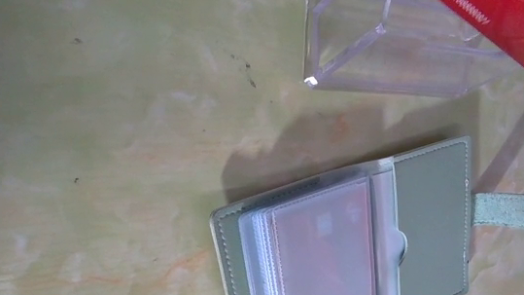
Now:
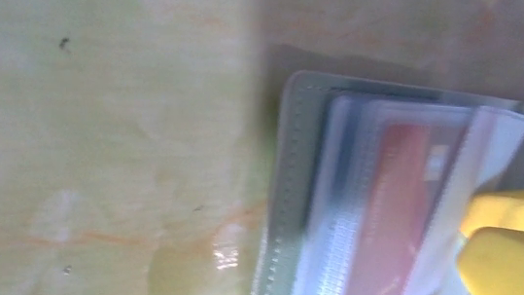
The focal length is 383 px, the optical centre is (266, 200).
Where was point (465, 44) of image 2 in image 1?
[330, 142]
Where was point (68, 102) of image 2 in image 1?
[78, 208]
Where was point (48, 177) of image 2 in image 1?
[68, 247]
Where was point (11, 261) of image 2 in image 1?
[49, 293]
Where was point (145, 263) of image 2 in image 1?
[124, 293]
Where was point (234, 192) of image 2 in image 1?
[177, 248]
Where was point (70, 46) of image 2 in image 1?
[79, 181]
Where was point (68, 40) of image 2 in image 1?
[78, 178]
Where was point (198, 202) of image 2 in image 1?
[155, 256]
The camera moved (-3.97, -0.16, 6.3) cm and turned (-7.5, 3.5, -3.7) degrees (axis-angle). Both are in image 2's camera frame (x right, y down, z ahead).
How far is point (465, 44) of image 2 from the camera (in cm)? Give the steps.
Match in image 1: (330, 142)
Lens distortion: small
Without the rotation = (330, 142) rotated by (7.5, -3.5, 3.7) degrees = (313, 94)
Shift in x = 313 - 465 = -152 px
Pixels from centre = 313 - 266 = 47 px
Depth = (focal length * move right - pixels from centre * move ahead) / shift = (383 * (-3.97) - 47 * 6.3) / (-152) = (-1520.51 - 296.1) / (-152) = -1816.61 / (-152) = 12.0 cm
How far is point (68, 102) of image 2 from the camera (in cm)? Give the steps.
Match in image 1: (78, 208)
Lens distortion: small
Without the rotation = (78, 208) rotated by (7.5, -3.5, 3.7) degrees = (48, 144)
Shift in y = 144 - 102 = 42 px
Pixels from centre = 144 - 200 = -56 px
Depth = (focal length * move down - pixels from centre * move ahead) / shift = (383 * (-0.16) - (-56) * 6.3) / 42 = (-61.28 - (-352.8)) / 42 = 291.52 / 42 = 6.9 cm
